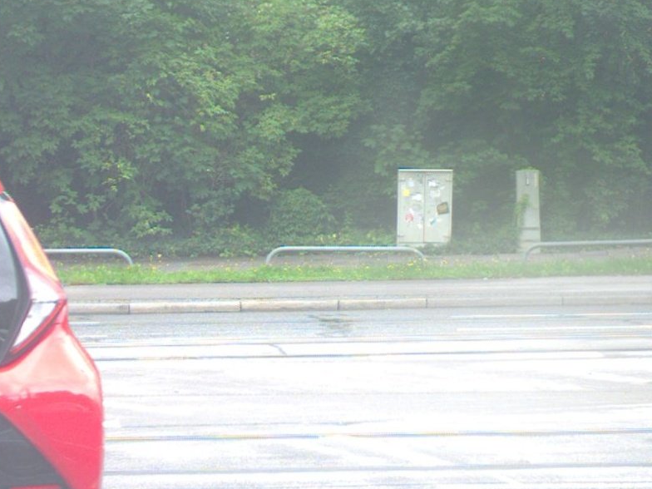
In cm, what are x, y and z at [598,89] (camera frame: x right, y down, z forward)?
(378, -214, 3951)

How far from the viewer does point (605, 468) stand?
12445mm

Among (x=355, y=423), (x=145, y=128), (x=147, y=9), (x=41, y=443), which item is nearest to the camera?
(x=41, y=443)

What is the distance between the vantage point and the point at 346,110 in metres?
38.5

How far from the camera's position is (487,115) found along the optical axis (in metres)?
39.3

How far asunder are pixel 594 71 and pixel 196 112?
5321mm

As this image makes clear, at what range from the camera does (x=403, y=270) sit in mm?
31967

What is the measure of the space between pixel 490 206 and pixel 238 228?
4.02 metres

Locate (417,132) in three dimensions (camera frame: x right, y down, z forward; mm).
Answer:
(1248, -1521, 39074)

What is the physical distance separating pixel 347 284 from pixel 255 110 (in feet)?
25.2

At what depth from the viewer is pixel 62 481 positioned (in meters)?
8.71

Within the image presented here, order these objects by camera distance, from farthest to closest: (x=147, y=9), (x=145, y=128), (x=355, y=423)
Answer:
(x=145, y=128) → (x=147, y=9) → (x=355, y=423)

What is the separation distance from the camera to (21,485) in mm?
8734

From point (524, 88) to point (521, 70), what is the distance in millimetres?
245

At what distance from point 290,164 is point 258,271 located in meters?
6.89

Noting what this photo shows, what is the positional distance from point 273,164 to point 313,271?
645cm

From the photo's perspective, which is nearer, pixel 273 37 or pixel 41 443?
pixel 41 443

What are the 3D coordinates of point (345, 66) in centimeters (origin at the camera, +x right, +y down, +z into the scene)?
(26, -243, 3900)

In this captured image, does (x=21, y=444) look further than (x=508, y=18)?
No

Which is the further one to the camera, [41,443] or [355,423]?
[355,423]

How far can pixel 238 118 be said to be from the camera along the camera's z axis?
124ft

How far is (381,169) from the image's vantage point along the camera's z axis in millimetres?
39402

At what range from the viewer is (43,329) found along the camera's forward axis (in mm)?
8649
